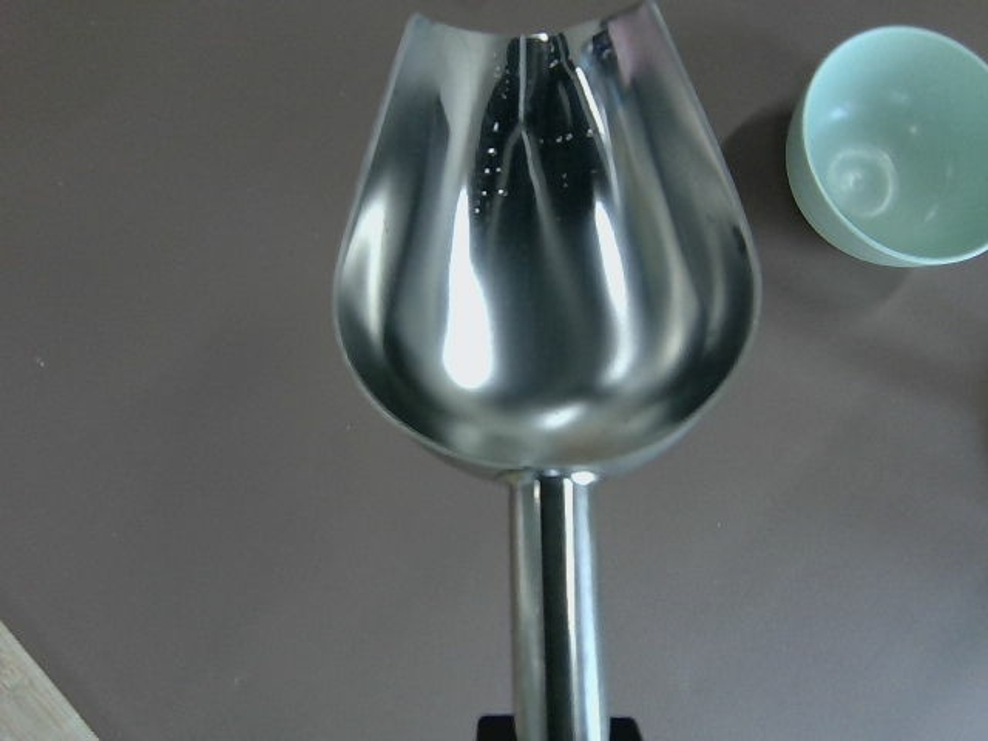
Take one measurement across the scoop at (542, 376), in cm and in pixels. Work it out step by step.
True span ≈ 7.3 cm
Opposite edges: (363, 387), (736, 365)
Apparent span = √((736 - 363)² + (387 - 365)²) = 374 px
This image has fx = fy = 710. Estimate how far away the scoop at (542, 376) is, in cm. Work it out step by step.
Depth = focal length × true span / apparent span = 710 × 7.3 / 374 = 13.9 cm
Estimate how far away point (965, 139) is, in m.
0.40
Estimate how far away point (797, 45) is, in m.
0.45
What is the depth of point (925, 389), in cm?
41.7
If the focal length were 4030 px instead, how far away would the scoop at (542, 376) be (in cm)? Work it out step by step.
Depth = focal length × true span / apparent span = 4030 × 7.3 / 374 = 78.7 cm
